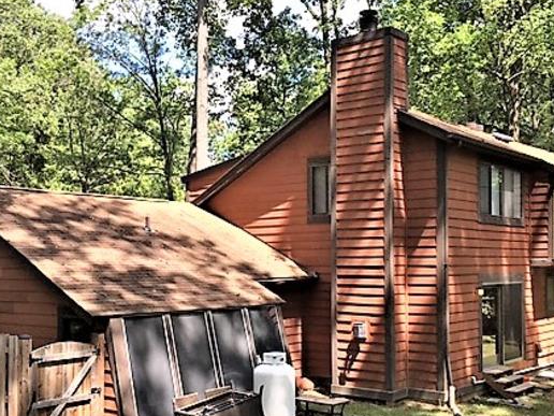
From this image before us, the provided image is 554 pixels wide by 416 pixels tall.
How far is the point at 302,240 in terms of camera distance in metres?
12.4

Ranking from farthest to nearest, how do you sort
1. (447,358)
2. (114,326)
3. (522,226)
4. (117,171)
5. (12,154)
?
(117,171) > (12,154) > (522,226) > (447,358) > (114,326)

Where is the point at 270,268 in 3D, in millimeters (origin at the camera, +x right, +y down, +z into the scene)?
(-123, 1043, 11545)

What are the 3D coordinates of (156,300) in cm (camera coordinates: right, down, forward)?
(-158, 121, 865)

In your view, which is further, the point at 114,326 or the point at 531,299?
the point at 531,299

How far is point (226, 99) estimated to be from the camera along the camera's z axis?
87.7 feet

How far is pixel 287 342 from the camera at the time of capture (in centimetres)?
1099

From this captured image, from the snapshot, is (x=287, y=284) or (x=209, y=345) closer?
(x=209, y=345)

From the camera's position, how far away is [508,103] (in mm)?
24851

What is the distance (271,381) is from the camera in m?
9.19

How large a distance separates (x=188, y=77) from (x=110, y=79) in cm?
306

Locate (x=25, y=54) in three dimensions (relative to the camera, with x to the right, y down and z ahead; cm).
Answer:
(-859, -524, 2252)

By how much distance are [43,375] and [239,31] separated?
818 inches

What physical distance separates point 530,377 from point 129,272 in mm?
8021

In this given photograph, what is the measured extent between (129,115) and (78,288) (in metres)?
17.3

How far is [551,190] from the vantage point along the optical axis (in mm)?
13488

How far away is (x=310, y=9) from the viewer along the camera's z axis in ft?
86.9

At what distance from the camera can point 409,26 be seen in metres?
23.0

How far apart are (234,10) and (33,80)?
24.9ft

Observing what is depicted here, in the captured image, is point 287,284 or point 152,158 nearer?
point 287,284

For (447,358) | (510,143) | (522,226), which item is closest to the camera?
(447,358)

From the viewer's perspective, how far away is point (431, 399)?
1054cm

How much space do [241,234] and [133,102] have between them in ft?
43.7
